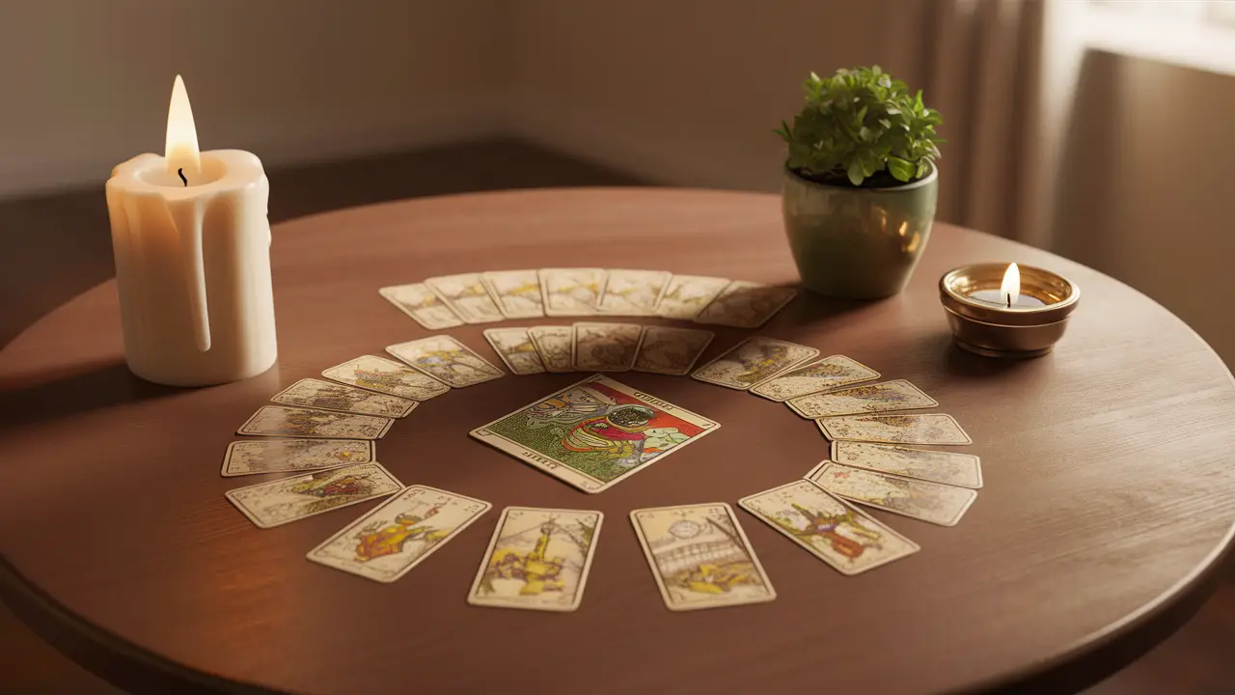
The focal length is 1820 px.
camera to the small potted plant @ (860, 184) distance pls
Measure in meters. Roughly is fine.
1.12

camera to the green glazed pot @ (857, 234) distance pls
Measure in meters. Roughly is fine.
1.13

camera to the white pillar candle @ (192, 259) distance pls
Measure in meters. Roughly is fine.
1.00

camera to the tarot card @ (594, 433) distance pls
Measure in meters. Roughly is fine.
0.98

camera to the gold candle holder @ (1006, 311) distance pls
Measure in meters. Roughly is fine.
1.05

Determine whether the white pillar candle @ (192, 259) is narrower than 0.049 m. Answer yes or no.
no

